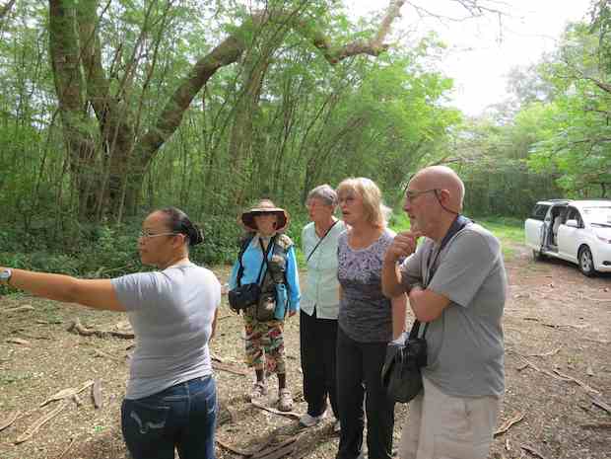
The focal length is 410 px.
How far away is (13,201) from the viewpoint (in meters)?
6.44

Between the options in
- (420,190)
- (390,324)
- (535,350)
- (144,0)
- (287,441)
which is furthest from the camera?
(144,0)

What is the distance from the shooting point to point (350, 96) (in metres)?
9.05

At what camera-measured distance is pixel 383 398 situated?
191 cm

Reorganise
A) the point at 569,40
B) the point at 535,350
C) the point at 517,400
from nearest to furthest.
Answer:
the point at 517,400 → the point at 535,350 → the point at 569,40

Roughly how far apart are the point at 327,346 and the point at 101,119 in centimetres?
571

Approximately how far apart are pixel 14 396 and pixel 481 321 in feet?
10.7

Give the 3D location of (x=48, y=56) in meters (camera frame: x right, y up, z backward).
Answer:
(-3.80, 2.55, -6.11)

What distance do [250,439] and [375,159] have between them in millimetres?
11066

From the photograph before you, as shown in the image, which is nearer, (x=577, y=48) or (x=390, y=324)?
(x=390, y=324)

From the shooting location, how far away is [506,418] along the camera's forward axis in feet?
9.20

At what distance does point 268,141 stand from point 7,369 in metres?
6.32

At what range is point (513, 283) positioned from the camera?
7098 mm

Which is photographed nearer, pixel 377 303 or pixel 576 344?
pixel 377 303

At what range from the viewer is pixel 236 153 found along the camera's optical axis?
752 centimetres

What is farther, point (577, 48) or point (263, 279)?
point (577, 48)

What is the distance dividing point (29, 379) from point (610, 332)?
579 centimetres

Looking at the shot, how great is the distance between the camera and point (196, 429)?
1.40 metres

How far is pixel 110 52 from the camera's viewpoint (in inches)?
251

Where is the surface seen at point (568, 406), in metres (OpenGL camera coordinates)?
(1.91, -1.28, -3.00)

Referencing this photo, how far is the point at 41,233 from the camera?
21.7ft

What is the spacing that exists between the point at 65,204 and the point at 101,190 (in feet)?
2.73

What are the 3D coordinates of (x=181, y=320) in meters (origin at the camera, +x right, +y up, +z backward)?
(-0.41, -0.30, -1.37)
